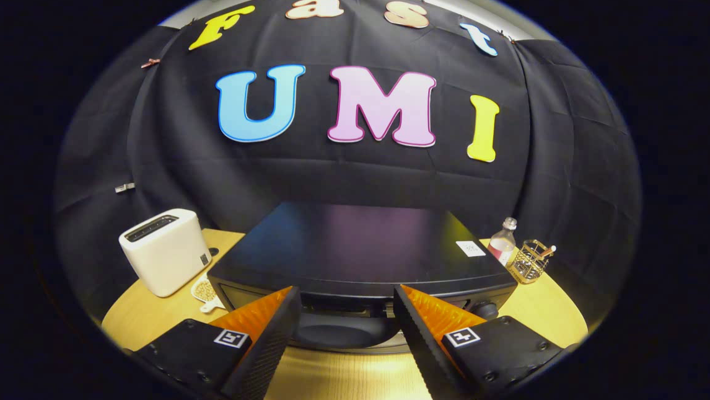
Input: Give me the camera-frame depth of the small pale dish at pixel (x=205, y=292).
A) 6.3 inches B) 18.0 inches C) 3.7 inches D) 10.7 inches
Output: D) 10.7 inches
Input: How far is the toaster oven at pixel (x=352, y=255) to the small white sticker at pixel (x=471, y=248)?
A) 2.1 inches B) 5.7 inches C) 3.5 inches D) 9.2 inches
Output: B) 5.7 inches
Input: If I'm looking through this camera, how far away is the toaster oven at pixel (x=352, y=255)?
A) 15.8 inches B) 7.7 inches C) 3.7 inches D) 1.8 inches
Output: B) 7.7 inches
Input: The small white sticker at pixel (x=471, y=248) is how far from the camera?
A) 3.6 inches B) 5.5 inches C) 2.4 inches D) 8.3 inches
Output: D) 8.3 inches
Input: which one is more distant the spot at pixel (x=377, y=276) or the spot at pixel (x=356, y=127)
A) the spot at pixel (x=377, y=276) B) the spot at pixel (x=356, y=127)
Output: B) the spot at pixel (x=356, y=127)
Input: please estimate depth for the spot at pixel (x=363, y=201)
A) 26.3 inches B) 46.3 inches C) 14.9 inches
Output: A) 26.3 inches
